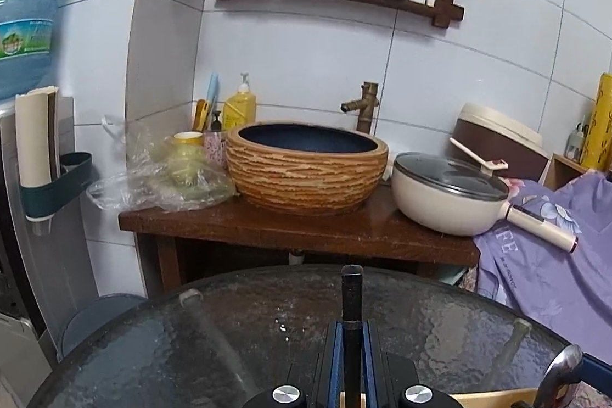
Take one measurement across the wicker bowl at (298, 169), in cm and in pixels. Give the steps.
True size ≈ 33.6 cm
Edge pixels: (227, 161), (381, 177)
Size in the image = √((381 - 227)² + (177 - 161)²) = 155 px
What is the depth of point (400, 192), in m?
0.732
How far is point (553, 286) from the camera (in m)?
0.659
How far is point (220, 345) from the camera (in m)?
0.366
